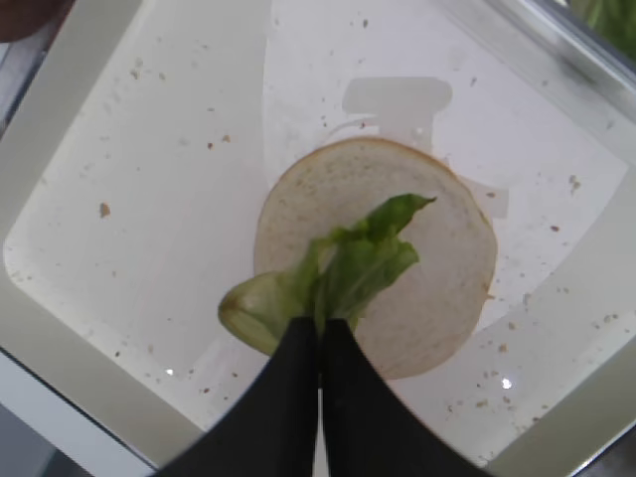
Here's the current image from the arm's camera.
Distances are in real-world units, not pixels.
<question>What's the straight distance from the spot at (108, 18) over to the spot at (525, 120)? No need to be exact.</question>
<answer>0.16 m.</answer>
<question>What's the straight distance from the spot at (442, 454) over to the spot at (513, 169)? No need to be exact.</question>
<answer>0.14 m.</answer>
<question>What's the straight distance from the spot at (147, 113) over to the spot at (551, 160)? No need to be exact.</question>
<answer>0.16 m.</answer>
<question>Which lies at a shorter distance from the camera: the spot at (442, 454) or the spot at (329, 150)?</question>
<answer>The spot at (442, 454).</answer>
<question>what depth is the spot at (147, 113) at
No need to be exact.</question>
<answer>0.20 m.</answer>
